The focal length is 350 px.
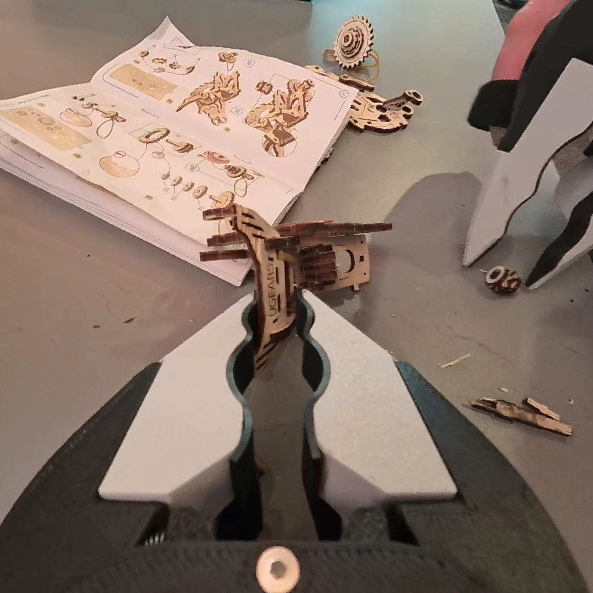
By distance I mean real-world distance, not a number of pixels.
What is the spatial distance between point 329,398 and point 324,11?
1.353 feet

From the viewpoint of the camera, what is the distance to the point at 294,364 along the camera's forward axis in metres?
0.174

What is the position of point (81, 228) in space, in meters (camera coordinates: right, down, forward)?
(-0.118, -0.036, 0.189)

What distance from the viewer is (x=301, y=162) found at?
24.0 centimetres

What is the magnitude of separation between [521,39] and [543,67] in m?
0.038

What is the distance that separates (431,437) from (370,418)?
0.51 inches

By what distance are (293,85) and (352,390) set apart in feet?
0.810

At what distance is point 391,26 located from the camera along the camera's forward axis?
382 mm

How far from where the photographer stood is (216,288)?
18.7 cm

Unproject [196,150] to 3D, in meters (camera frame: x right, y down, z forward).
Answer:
(-0.064, -0.090, 0.226)

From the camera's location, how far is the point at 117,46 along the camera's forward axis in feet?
0.902

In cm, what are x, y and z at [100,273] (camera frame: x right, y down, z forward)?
(-10.2, -1.1, 17.7)

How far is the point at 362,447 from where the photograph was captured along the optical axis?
2.72 inches

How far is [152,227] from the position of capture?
0.630ft

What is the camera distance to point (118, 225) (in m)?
0.192

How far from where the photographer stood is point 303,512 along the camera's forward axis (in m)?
0.140

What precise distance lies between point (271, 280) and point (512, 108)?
16.9 cm

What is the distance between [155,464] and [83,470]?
1.4 cm
